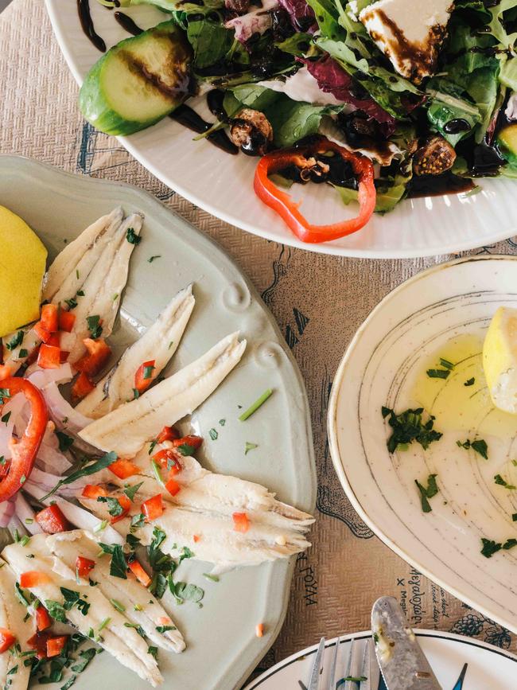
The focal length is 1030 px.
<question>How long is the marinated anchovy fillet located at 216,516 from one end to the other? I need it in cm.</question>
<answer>10.6 cm</answer>
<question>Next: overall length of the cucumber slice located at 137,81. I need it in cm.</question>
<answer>5.3 cm</answer>
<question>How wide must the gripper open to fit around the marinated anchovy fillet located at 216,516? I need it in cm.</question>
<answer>3.9 cm</answer>
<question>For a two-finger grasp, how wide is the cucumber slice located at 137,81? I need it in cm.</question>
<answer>3.6 cm</answer>
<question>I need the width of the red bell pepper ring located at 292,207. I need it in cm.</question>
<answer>5.3 cm</answer>
